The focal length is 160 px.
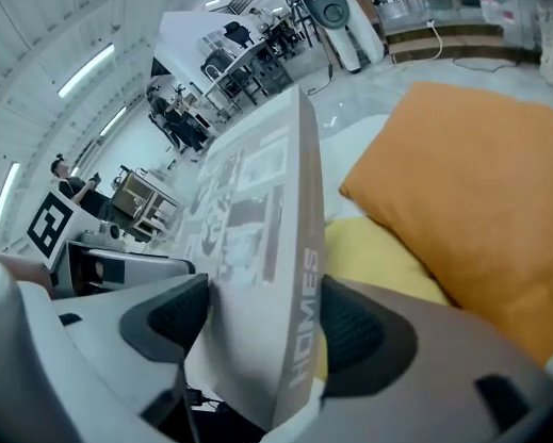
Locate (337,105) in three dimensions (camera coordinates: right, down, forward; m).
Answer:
(0.439, -0.779, 0.914)

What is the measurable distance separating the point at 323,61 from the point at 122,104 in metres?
5.483

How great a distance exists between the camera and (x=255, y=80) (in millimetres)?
2079

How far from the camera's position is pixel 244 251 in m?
0.092

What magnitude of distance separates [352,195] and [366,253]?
145 millimetres

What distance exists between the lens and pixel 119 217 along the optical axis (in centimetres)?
140.5

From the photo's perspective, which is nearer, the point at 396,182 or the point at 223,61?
the point at 396,182

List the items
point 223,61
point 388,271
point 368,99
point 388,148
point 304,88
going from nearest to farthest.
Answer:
point 388,271, point 388,148, point 368,99, point 304,88, point 223,61

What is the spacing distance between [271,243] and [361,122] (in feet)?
1.710

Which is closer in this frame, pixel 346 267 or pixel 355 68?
pixel 346 267

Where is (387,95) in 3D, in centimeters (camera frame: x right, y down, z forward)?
(68.5, -71.9, 69.0)

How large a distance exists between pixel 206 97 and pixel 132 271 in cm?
374.7

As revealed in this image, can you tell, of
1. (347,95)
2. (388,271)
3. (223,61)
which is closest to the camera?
(388,271)

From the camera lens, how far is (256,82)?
7.024 ft

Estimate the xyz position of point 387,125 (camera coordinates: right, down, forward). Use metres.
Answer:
(0.262, -0.212, 0.295)

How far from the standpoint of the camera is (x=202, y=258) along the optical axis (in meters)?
0.108

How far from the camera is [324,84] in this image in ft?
3.973

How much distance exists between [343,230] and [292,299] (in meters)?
0.308

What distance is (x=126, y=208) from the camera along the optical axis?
139.8 cm

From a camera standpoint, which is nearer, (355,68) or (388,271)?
(388,271)

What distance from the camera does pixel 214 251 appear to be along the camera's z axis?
10.4cm

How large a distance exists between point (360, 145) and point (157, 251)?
80.03 inches

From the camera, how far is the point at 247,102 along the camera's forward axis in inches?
105.02
